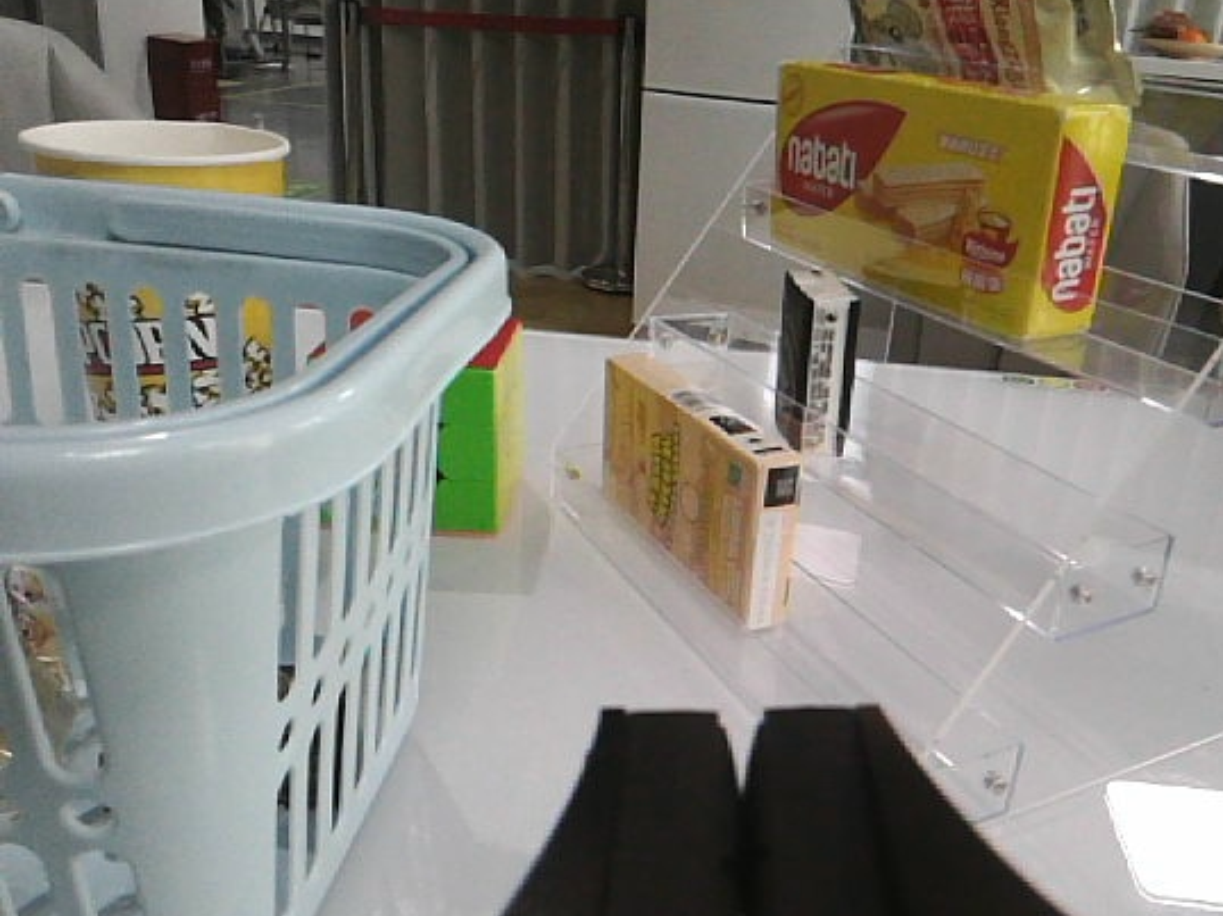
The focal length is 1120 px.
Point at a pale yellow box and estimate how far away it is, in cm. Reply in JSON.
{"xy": [962, 196], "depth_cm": 46.7}
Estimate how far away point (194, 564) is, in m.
0.22
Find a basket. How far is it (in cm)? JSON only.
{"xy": [214, 560], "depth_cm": 21.9}
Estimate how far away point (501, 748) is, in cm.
42.0
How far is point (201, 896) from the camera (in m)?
0.27
